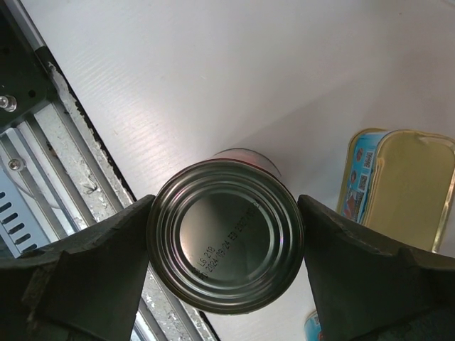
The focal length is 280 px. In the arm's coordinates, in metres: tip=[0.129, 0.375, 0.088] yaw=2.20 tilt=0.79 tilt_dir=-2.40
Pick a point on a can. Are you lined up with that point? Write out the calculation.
Can: at (225, 229)
Where the gripper would land if lowered straight down: (226, 201)
Offset right in the image ≈ 0.003 m
Offset up in the image ≈ -0.006 m
Image right, in the arm's axes = (cos(yaw), sin(yaw)) = (cos(2.20), sin(2.20)) = (-0.589, 0.808)
Image up, in the arm's axes = (-sin(yaw), cos(yaw)) = (-0.808, -0.589)
Move = offset right × image right + offset up × image up = 0.003 × (-0.589, 0.808) + (-0.006) × (-0.808, -0.589) = (0.003, 0.006) m
New position = tip + move = (0.129, 0.375) + (0.003, 0.006) = (0.132, 0.381) m
Length of the move = √(0.003² + 0.006²) = 0.007 m
Lined up (within 0.02 m)? 0.007 < 0.02, so yes
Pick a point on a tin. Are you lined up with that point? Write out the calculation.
Tin: at (311, 327)
Where the gripper would land if lowered straight down: (226, 201)
Offset right in the image ≈ 0.061 m
Offset up in the image ≈ -0.118 m
Image right, in the arm's axes = (cos(yaw), sin(yaw)) = (cos(2.20), sin(2.20)) = (-0.589, 0.808)
Image up, in the arm's axes = (-sin(yaw), cos(yaw)) = (-0.808, -0.589)
Move = offset right × image right + offset up × image up = 0.061 × (-0.589, 0.808) + (-0.118) × (-0.808, -0.589) = (0.059, 0.119) m
New position = tip + move = (0.129, 0.375) + (0.059, 0.119) = (0.188, 0.494) m
Length of the move = √(0.059² + 0.119²) = 0.133 m
Lined up (within 0.02 m)? 0.133 ≥ 0.02, so no
